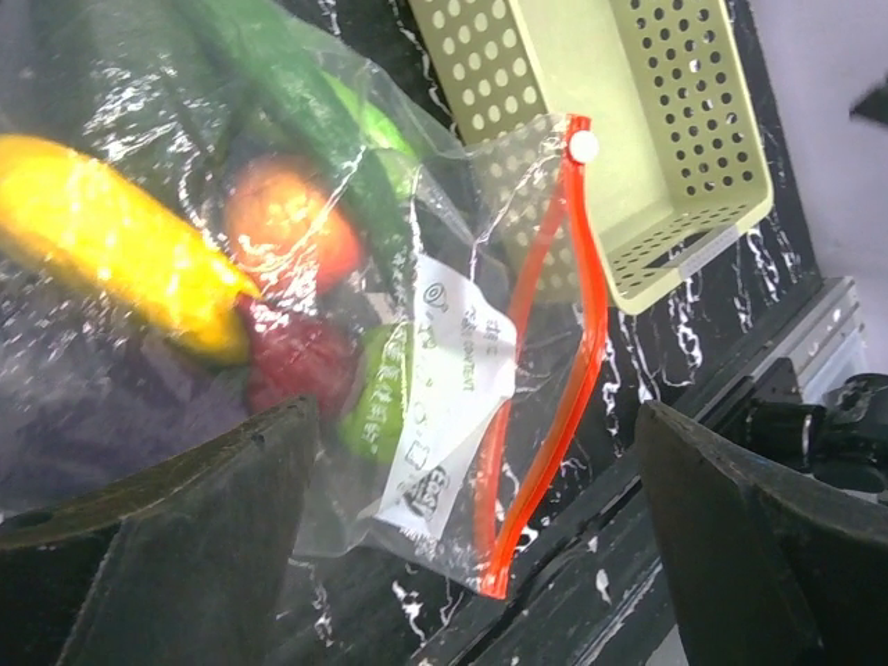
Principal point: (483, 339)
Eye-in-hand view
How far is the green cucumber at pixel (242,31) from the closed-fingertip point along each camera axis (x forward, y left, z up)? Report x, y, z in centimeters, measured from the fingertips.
(7.6, 8.9, 13.4)
